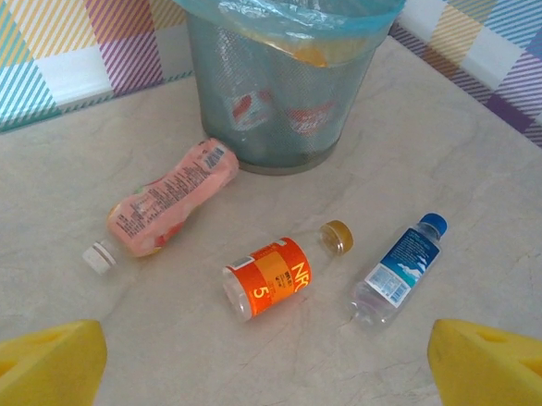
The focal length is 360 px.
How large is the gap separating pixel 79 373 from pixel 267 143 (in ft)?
1.300

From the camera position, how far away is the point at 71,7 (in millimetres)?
473

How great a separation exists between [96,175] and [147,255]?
0.147 meters

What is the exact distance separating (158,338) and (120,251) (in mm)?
100

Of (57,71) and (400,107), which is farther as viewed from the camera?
(400,107)

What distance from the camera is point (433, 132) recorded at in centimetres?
59.2

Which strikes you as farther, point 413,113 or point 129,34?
point 413,113

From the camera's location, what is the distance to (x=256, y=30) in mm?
288

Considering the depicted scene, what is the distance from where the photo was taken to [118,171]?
0.492 meters

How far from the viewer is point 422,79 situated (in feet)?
2.213

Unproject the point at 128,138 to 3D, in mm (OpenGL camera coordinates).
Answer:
(-210, 95, -527)

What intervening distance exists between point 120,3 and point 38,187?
27.9 cm

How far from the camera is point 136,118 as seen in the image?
0.552 m

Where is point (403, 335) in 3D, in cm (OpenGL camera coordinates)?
(14.4, -14.4, -39.6)

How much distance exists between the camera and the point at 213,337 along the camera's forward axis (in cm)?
37.8

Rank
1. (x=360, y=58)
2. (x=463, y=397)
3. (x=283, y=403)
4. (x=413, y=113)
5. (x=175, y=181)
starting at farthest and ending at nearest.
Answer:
(x=413, y=113) → (x=175, y=181) → (x=360, y=58) → (x=283, y=403) → (x=463, y=397)

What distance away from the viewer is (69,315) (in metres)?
0.376

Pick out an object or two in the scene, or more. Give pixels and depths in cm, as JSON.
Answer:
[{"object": "blue-capped bottle", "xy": [398, 268], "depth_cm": 38.0}, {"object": "bin", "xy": [278, 99], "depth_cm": 39.3}, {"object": "orange-labelled bottle", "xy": [269, 278], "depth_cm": 35.8}]
